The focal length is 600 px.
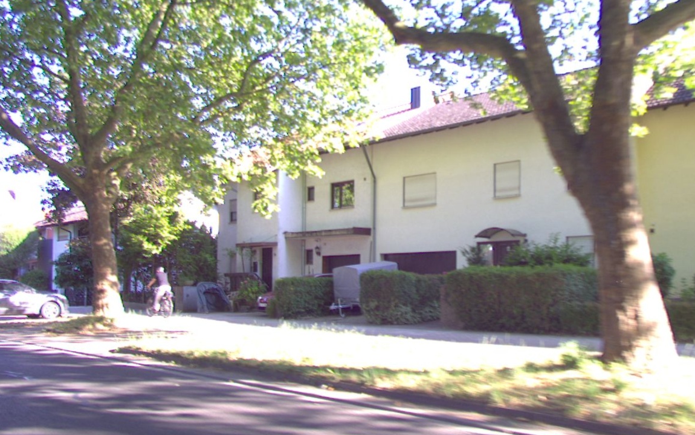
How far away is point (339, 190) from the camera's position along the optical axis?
2775 cm

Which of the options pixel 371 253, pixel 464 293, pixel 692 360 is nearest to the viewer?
pixel 692 360

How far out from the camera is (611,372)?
6773 mm

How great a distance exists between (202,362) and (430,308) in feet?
35.8

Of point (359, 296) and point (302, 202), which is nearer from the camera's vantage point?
point (359, 296)

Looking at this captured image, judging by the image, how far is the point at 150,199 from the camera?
30527 millimetres

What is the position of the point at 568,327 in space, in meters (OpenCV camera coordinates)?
(5.44, 2.62, 14.27)

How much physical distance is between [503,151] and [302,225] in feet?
36.2

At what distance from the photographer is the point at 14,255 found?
150 feet

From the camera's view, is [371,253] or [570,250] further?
[371,253]

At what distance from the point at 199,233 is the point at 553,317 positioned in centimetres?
1846

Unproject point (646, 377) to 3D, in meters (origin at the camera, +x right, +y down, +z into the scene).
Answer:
(3.40, 1.75, 6.46)

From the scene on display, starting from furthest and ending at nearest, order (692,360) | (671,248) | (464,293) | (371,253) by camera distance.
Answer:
1. (371,253)
2. (671,248)
3. (464,293)
4. (692,360)

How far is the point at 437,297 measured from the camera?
65.4 feet

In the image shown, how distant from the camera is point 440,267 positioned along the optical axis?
77.5ft

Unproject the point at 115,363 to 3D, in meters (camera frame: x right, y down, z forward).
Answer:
(-4.28, 2.64, 11.42)

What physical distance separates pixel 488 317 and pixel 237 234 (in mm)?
19733

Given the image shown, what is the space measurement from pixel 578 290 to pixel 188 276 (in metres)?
18.7

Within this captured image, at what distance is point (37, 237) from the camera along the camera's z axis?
48.7 m

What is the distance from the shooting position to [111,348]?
1350 centimetres

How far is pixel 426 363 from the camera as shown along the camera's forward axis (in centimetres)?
901

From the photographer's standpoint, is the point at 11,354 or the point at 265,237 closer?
the point at 11,354

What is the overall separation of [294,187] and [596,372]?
2313 cm
